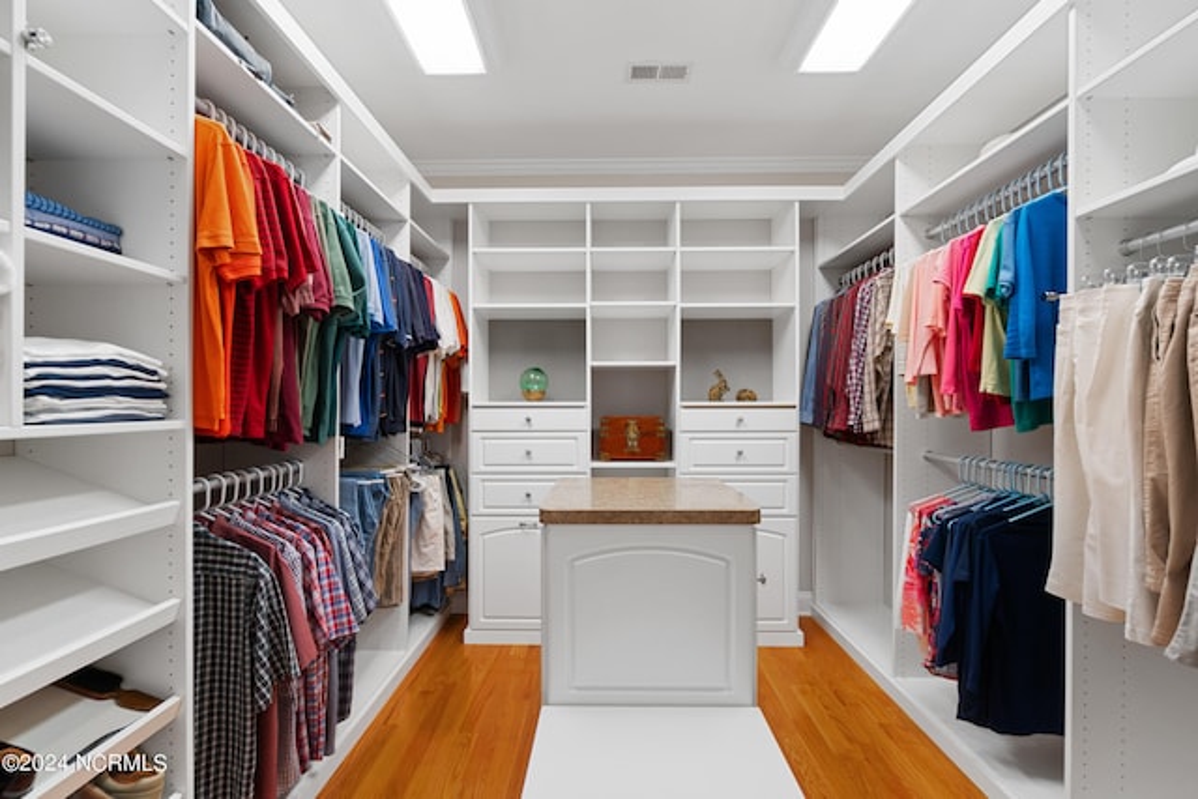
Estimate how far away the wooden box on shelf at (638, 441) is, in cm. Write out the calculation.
Endpoints: (598, 438), (669, 438)
Physical size ≈ 37.5 cm
Apparent size = 669 - 598 = 71 px
Focal length ≈ 690 px
Depth = focal length * physical size / apparent size = 690 * 37.5 / 71 = 364.4 cm
